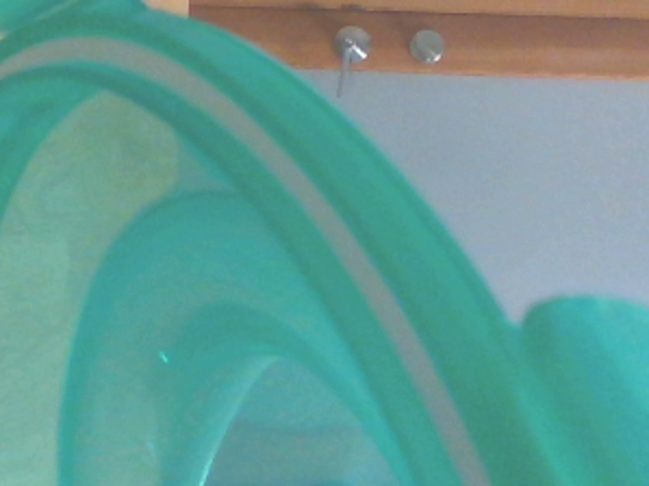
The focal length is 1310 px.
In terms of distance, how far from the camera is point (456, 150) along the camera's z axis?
305.9 centimetres

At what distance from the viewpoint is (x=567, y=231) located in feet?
10.060

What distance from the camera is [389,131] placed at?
306.2cm

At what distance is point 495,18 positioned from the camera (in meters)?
3.027

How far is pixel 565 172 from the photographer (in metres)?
3.055

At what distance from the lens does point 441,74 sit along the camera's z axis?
10.015 feet

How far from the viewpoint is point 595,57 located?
117.23 inches
